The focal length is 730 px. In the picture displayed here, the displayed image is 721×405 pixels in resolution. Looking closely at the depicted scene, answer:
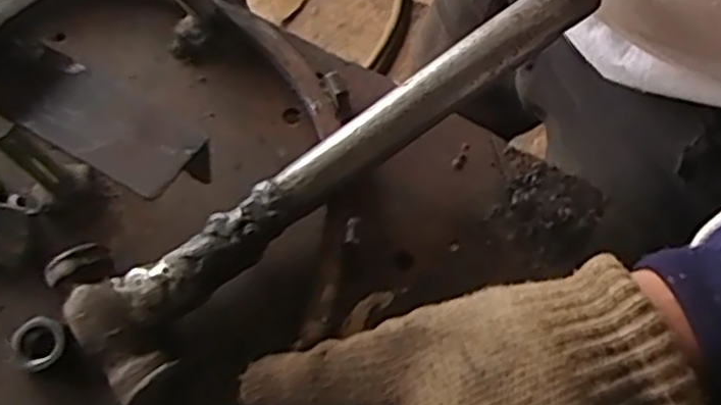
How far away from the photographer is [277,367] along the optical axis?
0.242m

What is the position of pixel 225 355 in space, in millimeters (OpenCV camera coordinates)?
(-48, 55, 266)

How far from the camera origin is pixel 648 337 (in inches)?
7.76

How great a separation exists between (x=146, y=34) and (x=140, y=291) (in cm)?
12.4

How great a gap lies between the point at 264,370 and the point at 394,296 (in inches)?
2.55

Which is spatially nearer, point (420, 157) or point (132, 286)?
point (132, 286)

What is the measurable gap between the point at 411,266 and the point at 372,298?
20 mm

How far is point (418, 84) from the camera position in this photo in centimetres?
28.0

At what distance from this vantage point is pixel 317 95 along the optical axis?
30.6 cm

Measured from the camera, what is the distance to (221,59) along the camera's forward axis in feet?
1.055

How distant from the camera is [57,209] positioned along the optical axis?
29.0cm

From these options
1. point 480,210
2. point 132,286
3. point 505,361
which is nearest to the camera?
point 505,361

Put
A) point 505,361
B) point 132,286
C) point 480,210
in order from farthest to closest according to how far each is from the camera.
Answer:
1. point 480,210
2. point 132,286
3. point 505,361

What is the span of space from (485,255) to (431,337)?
81 mm

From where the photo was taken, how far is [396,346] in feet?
0.726

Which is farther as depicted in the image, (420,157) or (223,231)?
(420,157)

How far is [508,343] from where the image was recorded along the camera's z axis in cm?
20.5

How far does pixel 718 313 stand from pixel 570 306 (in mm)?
41

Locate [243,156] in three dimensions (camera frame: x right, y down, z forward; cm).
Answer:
(-4.9, -1.9, 30.7)

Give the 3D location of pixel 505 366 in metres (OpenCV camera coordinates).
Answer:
(0.040, 0.046, 0.201)

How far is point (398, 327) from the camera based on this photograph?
228mm

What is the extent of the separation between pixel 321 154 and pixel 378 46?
1.070 m

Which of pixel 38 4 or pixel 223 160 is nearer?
pixel 38 4
